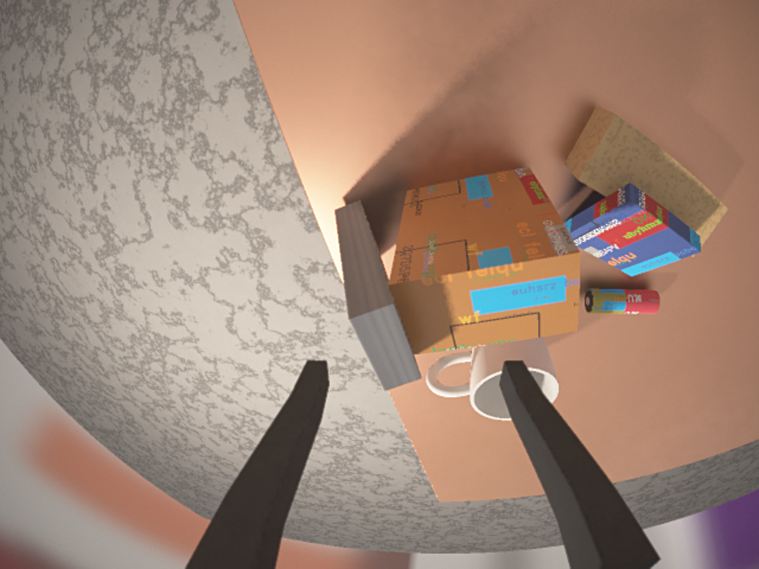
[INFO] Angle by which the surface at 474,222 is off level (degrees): 90
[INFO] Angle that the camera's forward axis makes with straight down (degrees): 39
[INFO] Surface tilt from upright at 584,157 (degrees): 1
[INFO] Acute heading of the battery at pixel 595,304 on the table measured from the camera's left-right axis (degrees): 5
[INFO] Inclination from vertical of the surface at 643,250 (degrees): 53
